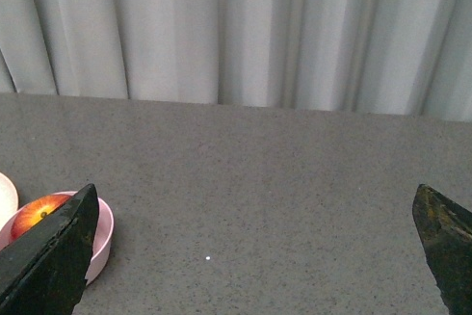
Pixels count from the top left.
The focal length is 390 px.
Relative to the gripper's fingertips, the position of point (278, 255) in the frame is lower.
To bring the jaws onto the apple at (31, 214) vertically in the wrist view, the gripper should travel 9.4in down.
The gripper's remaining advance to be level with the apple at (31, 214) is 8.8in.
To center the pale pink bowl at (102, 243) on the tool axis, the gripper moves 5.3in to the left and 10.5in down.
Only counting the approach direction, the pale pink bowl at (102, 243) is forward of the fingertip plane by 8.3in.
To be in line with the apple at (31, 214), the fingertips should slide 8.3in to the left.
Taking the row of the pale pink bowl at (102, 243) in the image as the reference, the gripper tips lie above it.
